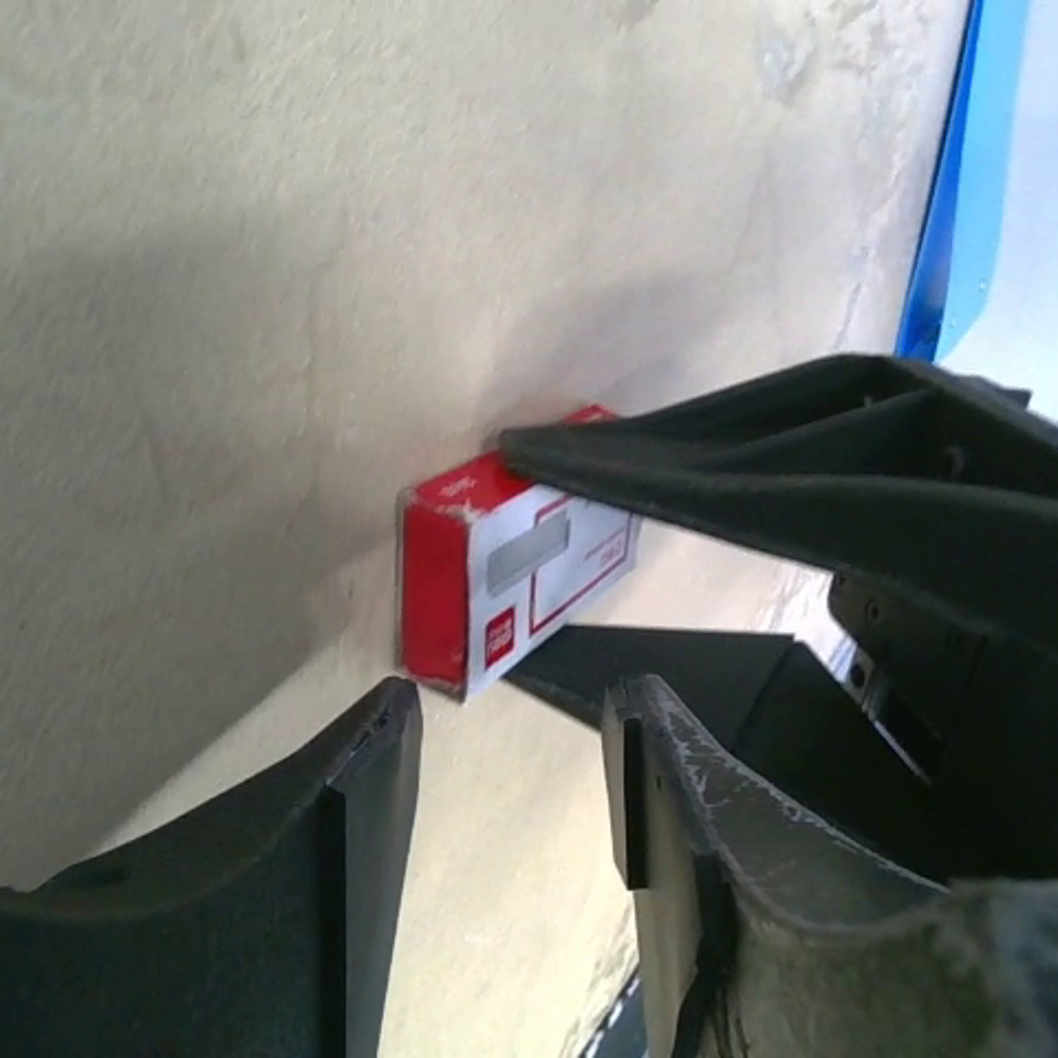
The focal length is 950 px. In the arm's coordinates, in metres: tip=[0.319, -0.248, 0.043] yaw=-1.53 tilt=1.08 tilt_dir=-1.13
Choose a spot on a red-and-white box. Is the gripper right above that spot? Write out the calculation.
Red-and-white box: pixel (512, 549)
Where the gripper would land: (354, 634)
Gap right in the picture ~ 0.026 m
Gap up in the picture ~ 0.008 m
Picture right, in the arm's axes = (cos(yaw), sin(yaw)) = (cos(-1.53), sin(-1.53)) = (0.041, -0.999)
Picture up, in the arm's axes = (-sin(yaw), cos(yaw)) = (0.999, 0.041)
Move = gap right * picture right + gap up * picture up = 0.026 * (0.041, -0.999) + 0.008 * (0.999, 0.041) = (0.009, -0.026) m
Goal = tip + move = (0.319, -0.248) + (0.009, -0.026) = (0.328, -0.274) m
Length of the move = sqrt(0.009**2 + (-0.026)**2) = 0.028 m
Lined up (within 0.02 m)? 0.028 >= 0.02, so no
